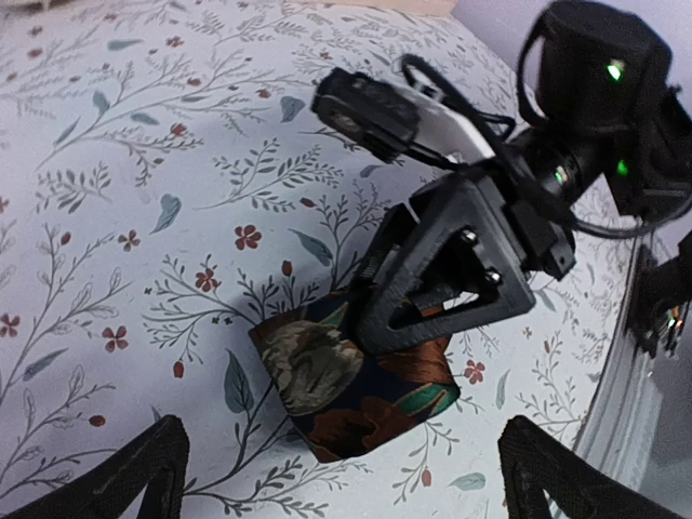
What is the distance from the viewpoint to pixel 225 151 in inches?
9.01

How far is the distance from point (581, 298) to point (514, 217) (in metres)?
0.24

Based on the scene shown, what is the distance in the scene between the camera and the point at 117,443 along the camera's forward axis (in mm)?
134

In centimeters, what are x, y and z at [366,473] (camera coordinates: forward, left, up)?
(17.2, -1.2, -11.6)

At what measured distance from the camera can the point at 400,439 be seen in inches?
7.40

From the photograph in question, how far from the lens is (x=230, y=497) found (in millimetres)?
143

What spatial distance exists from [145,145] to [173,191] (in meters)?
0.04

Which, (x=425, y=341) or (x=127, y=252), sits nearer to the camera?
(x=425, y=341)

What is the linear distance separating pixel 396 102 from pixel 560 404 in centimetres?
25.7

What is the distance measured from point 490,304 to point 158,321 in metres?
0.16

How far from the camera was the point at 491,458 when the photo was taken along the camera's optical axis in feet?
0.66

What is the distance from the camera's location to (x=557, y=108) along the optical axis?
161 mm

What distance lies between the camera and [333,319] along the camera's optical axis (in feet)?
0.50

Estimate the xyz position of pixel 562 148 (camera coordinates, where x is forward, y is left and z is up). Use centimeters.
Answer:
(17.5, -12.2, 5.9)

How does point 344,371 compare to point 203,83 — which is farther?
point 203,83

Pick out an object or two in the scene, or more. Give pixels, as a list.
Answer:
- rolled tie (346,389)

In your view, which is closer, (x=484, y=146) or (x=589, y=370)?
(x=484, y=146)

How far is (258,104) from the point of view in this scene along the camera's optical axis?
0.850ft
